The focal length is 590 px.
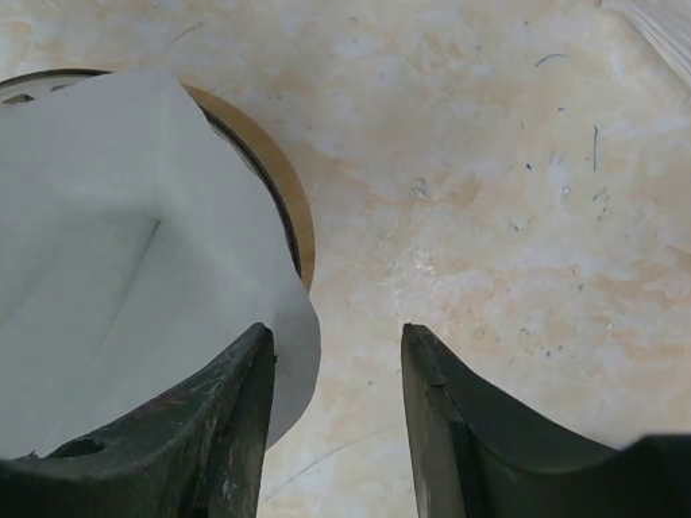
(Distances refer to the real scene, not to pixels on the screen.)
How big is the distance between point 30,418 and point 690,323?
34.4cm

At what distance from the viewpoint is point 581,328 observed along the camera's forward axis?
33.8 centimetres

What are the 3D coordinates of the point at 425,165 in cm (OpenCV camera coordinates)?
(4.4, -5.1, 31.7)

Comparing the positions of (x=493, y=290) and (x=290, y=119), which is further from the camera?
(x=493, y=290)

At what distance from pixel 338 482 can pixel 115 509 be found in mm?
313

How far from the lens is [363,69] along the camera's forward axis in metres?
0.31

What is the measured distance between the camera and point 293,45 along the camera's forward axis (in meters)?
0.30

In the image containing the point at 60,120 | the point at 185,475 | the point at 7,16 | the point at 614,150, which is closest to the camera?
the point at 185,475

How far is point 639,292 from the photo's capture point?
0.34 metres

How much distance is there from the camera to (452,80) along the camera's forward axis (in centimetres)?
31.0

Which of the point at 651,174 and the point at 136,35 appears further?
the point at 651,174

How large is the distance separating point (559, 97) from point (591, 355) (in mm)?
150

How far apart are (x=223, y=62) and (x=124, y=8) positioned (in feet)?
0.18

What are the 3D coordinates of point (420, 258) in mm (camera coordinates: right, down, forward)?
(42, -1, 325)

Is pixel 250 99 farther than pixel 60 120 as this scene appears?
Yes

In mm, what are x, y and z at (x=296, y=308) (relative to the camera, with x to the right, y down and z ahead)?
(-12, 12, 144)

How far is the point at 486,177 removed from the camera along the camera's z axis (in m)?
0.32

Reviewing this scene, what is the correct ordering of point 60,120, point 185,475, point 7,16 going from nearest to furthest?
point 185,475, point 60,120, point 7,16

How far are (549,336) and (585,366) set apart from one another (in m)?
0.03

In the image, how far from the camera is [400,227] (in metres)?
0.32

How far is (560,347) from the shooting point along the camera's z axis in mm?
339

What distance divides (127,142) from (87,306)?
4.7cm

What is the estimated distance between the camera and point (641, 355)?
0.34 m
